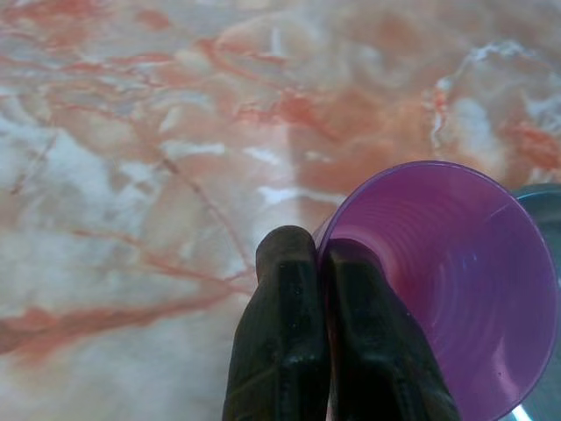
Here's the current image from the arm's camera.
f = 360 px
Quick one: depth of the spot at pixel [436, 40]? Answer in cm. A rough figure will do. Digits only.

30

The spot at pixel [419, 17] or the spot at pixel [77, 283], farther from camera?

spot at pixel [419, 17]

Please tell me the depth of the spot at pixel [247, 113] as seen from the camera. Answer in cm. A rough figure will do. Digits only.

23

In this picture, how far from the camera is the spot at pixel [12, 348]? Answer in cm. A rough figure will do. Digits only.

16

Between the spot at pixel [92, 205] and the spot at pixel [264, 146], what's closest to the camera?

spot at pixel [92, 205]

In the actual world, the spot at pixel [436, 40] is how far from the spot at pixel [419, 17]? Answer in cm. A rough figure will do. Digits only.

3

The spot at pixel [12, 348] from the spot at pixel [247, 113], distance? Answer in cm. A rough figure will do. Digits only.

18

